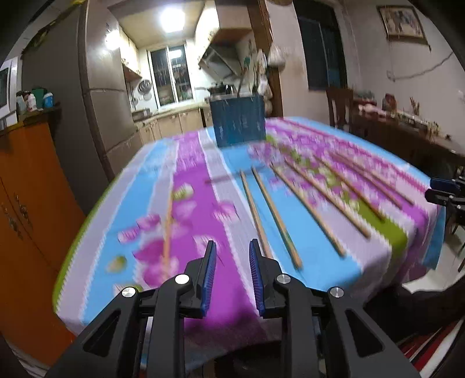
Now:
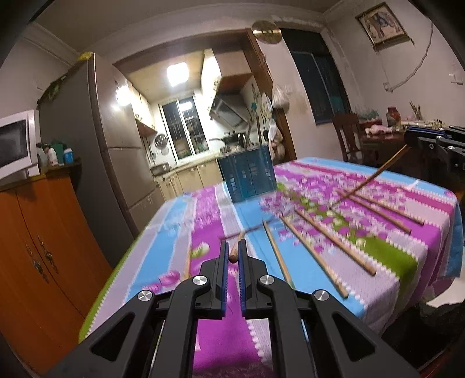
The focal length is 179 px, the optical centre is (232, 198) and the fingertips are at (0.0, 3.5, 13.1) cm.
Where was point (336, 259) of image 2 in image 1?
[331, 216]
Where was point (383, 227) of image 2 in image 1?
[375, 195]
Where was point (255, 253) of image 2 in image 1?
[245, 199]
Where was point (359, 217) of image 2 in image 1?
[352, 180]
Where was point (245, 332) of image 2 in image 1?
[243, 286]
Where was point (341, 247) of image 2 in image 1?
[336, 205]
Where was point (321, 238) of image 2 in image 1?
[314, 192]
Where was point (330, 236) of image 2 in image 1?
[323, 192]
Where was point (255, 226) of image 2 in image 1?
[243, 172]
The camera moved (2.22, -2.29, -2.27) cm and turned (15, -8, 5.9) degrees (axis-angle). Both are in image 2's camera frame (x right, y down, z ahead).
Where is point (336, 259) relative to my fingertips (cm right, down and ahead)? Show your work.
In image 1: (331, 216)
Lens distortion: too large to triangulate
Estimated depth ≈ 20.0 cm
Right of the camera ≈ 14.0 cm
Down from the camera ≈ 8.2 cm
From the fingertips = (right, down, depth) - fingertips = (14.0, 8.2, 20.0) - (0.0, 3.5, 13.1) = (14.0, 4.7, 6.9) cm
Would the fingertips close on that exact spot? no
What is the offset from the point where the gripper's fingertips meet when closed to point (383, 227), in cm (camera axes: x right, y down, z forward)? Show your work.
In image 1: (375, 195)
Lens distortion: too large to triangulate
Estimated depth ≈ 20.9 cm
Right of the camera ≈ 24.5 cm
Down from the camera ≈ 4.8 cm
From the fingertips = (right, down, depth) - fingertips = (24.5, 4.8, 20.9) - (0.0, 3.5, 13.1) = (24.5, 1.3, 7.8) cm
Would the fingertips close on that exact spot? no
